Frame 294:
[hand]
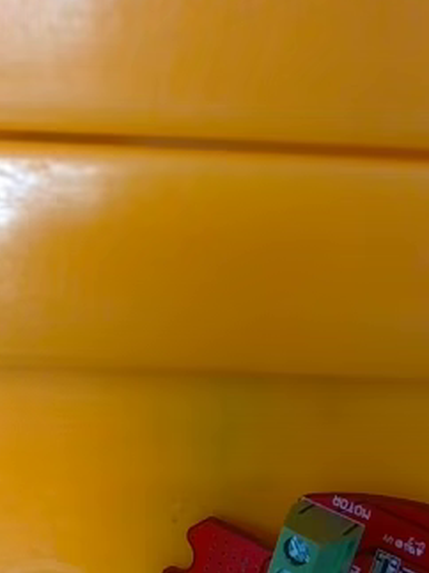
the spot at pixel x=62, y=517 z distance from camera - 11cm
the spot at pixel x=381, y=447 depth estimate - 12cm
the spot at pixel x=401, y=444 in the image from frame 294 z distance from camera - 12cm
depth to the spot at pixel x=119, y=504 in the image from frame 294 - 11cm
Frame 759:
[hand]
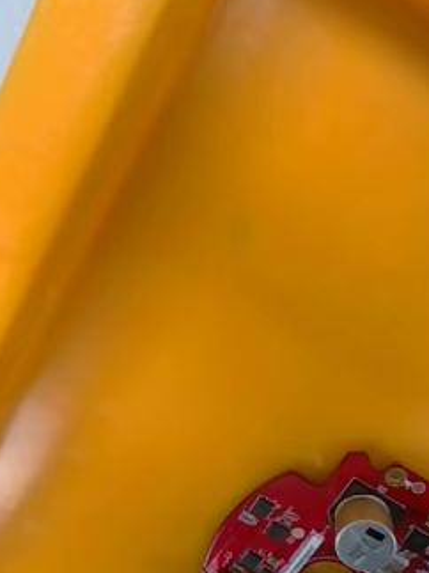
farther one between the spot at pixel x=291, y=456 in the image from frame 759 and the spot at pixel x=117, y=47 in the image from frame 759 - the spot at pixel x=291, y=456 in the image from frame 759
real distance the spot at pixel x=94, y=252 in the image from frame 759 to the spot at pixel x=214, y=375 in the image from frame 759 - 5cm
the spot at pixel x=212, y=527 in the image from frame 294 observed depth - 11cm
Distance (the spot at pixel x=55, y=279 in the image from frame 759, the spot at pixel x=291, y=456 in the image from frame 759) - 8cm
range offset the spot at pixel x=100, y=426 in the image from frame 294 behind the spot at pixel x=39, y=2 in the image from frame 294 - 7cm
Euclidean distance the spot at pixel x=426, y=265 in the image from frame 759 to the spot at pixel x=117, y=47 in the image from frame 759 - 11cm
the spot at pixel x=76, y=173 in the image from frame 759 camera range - 11cm
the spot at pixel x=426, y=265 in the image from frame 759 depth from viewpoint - 18cm
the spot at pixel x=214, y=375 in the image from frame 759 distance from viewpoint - 19cm
